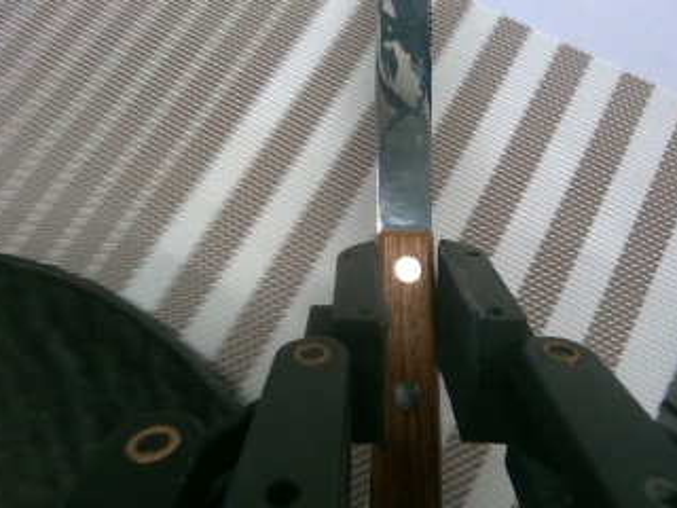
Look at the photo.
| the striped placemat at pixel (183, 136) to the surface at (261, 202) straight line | 1.4in |
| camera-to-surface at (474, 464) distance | 4.8in |
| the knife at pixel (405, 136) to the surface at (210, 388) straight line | 2.9in |
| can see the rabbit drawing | No |
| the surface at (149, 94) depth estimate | 6.1in |
